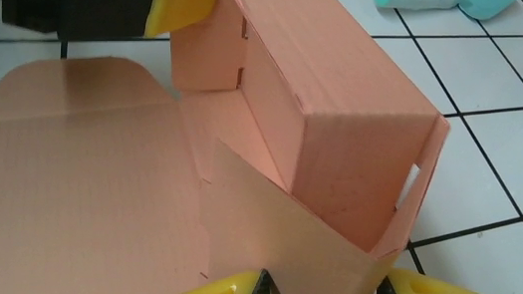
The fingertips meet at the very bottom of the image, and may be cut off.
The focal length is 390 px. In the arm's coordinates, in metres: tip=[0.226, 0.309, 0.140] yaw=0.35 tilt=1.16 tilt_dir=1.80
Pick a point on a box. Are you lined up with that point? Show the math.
Box: pixel (326, 143)
Spot straight below the gripper: (324, 292)
Offset right in the image ≈ -0.006 m
Offset up in the image ≈ 0.025 m
Image right, in the arm's axes = (cos(yaw), sin(yaw)) = (cos(0.35), sin(0.35)) = (0.939, 0.343)
Image up, in the arm's axes = (-sin(yaw), cos(yaw)) = (-0.343, 0.939)
Move = offset right × image right + offset up × image up = -0.006 × (0.939, 0.343) + 0.025 × (-0.343, 0.939) = (-0.014, 0.021) m
New position = tip + move = (0.226, 0.309) + (-0.014, 0.021) = (0.212, 0.330) m
Distance to move = √((-0.014)² + 0.021²) = 0.025 m
Lined up (within 0.02 m)? 0.025 ≥ 0.02, so no
